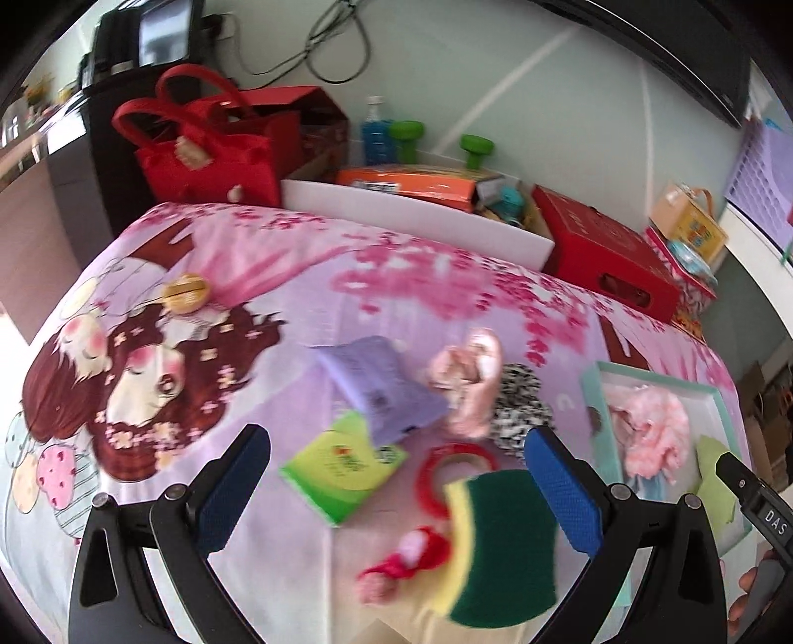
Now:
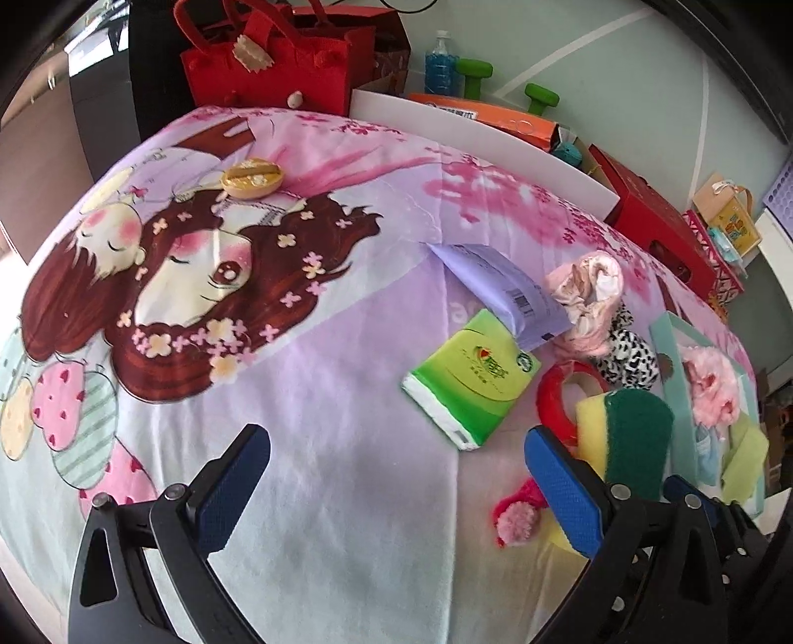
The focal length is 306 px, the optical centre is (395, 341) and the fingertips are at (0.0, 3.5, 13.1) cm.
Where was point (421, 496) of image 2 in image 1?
[299, 560]
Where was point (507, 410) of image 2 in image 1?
[366, 496]
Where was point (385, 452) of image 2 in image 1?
[271, 526]
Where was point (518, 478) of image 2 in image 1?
[387, 550]
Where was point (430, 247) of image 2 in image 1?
[317, 351]
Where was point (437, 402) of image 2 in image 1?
[301, 493]
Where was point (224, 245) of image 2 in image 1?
[165, 360]
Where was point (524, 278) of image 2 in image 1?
[392, 374]
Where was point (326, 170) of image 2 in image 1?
[249, 276]
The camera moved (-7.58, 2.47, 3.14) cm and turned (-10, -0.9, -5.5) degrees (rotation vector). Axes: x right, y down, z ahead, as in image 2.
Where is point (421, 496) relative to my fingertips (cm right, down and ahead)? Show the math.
Same point in image 1: (299, 560)
Lens distortion: too large to triangulate
Depth by eye ≈ 12.7 cm
Right of the camera ≈ 1.2 cm
Down from the camera ≈ 7.1 cm
From the fingertips = (right, down, depth) - fingertips = (1.2, 7.1, 12.7) - (0.0, 3.5, 13.1) = (1.2, 3.6, -0.4) cm
Between the fingers? no
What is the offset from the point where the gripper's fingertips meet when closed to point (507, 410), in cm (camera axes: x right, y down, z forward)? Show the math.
Same point in image 1: (366, 496)
Lens distortion: too large to triangulate
Depth by eye ≈ 13.6 cm
Right of the camera ≈ 5.4 cm
Down from the camera ≈ 3.3 cm
From the fingertips = (right, down, depth) - fingertips = (5.4, 3.3, 13.6) - (0.0, 3.5, 13.1) = (5.4, -0.2, 0.5) cm
Between the fingers? no
